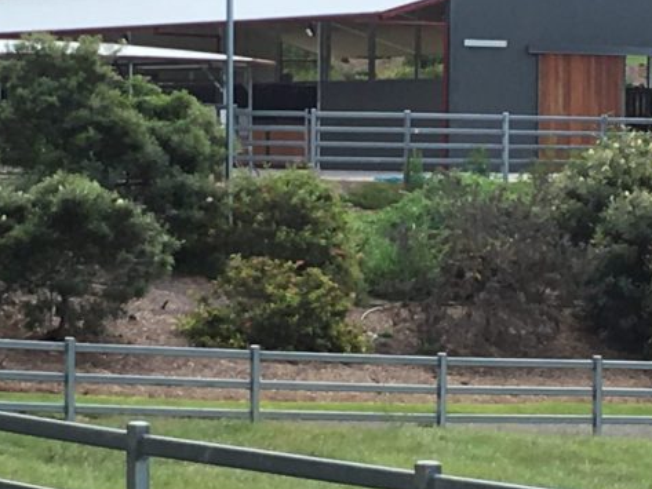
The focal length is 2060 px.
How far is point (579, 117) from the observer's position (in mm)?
43699

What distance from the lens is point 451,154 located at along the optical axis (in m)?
44.8

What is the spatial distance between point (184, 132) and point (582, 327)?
23.2ft

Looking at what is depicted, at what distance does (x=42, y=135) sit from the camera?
1240 inches

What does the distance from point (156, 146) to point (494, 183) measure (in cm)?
771

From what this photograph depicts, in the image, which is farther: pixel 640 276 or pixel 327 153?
pixel 327 153

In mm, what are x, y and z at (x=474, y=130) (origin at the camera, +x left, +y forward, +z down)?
(-3048, 42203, -2343)

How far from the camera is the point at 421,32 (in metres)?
50.1

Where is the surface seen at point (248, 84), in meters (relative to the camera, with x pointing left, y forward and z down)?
(1.76, 47.12, -3.64)

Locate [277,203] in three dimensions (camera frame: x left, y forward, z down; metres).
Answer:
(0.72, 31.00, -0.62)

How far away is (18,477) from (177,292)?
1358 cm

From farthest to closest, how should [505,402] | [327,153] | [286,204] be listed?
[327,153] > [286,204] > [505,402]

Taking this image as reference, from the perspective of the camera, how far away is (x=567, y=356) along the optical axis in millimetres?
31306

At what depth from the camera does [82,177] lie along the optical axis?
93.6 feet

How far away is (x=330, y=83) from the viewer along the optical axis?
5019 centimetres

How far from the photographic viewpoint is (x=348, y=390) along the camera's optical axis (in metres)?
23.5

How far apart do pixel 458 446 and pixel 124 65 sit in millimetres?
20233

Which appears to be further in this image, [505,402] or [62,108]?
[62,108]

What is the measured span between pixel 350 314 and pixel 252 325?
369cm

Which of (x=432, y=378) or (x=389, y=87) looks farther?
(x=389, y=87)

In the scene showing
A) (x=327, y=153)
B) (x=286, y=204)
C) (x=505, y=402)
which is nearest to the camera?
(x=505, y=402)

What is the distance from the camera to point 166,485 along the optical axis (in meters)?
17.4

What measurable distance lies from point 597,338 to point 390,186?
7.87 m
